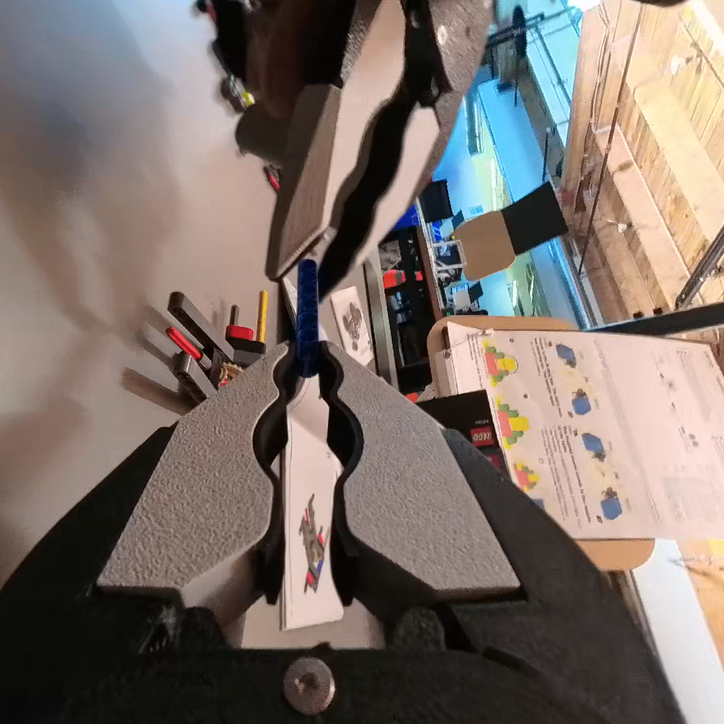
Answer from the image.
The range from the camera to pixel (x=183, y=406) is 19 centimeters.
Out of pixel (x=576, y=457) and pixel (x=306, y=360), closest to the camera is pixel (x=306, y=360).
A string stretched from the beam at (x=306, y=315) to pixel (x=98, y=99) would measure 15 centimeters.
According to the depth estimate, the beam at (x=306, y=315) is 15 centimeters from the camera.
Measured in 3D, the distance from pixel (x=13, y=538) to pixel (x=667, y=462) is 70 centimeters.
